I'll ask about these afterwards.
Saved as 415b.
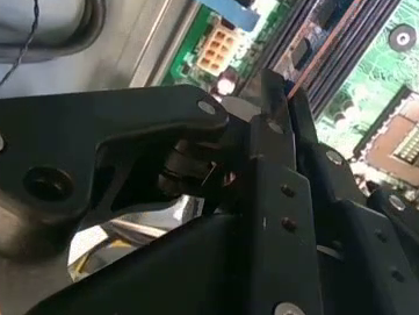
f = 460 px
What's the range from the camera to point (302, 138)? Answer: Point (302, 138) sits about 13.0 cm away.
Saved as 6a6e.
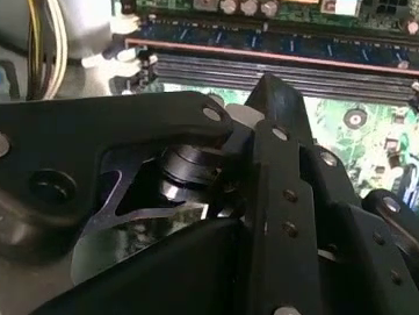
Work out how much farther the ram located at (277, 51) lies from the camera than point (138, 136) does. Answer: That's about 8.9 cm.
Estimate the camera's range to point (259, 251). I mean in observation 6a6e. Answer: Around 7.5 cm.
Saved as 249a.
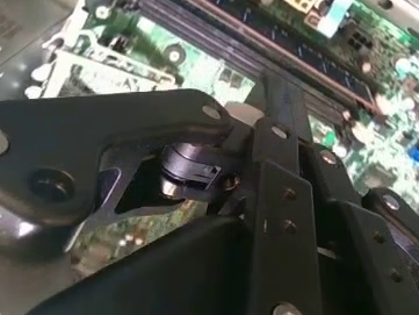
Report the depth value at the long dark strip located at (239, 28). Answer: 20.9 cm.
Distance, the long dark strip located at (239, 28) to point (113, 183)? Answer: 13.4 cm
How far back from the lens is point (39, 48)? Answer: Point (39, 48) sits about 22.9 cm away.
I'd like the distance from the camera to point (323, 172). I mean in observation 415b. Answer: That's 11.5 cm.
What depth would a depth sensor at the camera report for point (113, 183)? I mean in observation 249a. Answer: Approximately 9.7 cm.
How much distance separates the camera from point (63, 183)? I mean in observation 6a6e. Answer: Point (63, 183) sits about 7.5 cm away.
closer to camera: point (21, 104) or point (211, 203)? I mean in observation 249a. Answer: That would be point (21, 104).
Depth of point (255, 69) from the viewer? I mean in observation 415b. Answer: 18.7 cm, roughly.
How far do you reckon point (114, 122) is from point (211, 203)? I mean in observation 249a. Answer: Close to 3.5 cm.
